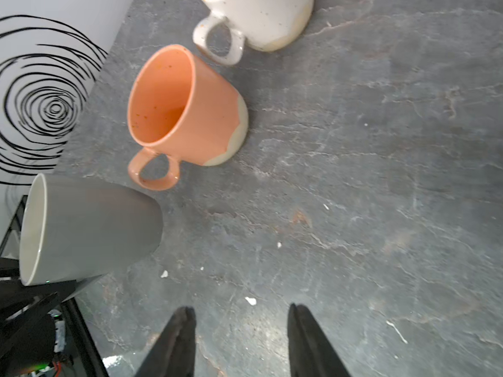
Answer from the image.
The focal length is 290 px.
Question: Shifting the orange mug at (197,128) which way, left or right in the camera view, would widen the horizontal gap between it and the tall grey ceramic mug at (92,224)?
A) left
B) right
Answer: B

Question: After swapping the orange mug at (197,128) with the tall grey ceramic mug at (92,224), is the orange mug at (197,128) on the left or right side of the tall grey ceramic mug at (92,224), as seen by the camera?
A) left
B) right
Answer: A

